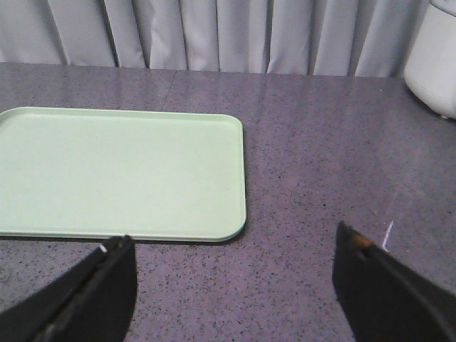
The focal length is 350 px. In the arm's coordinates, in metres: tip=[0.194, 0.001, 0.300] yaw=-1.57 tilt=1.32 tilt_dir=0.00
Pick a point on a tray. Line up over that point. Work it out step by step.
Tray: at (102, 174)
Spot straight below the gripper: below the image
Error right in the image ≈ -0.165 m
Error up in the image ≈ 0.283 m
Image right, in the arm's axes = (cos(yaw), sin(yaw)) = (cos(-1.57), sin(-1.57)) = (0.001, -1.000)
Image up, in the arm's axes = (-sin(yaw), cos(yaw)) = (1.000, 0.001)
Move = error right × image right + error up × image up = -0.165 × (0.001, -1.000) + 0.283 × (1.000, 0.001) = (0.283, 0.165) m
Target = tip + move = (0.194, 0.001) + (0.283, 0.165) = (0.477, 0.166) m
Distance to move = √(0.283² + 0.165²) = 0.328 m
Lined up already (within 0.02 m)? 0.328 ≥ 0.02, so no
